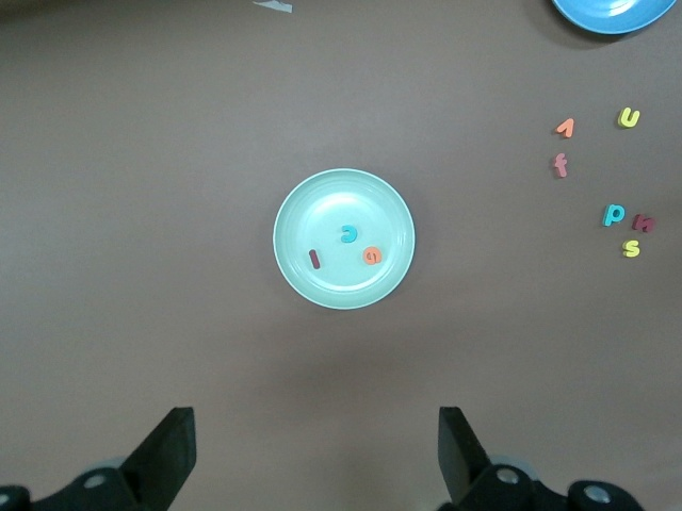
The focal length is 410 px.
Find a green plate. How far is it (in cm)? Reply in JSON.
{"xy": [344, 226], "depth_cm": 59.2}
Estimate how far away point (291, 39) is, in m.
0.565
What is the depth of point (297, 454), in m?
0.641
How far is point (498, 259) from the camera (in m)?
0.605
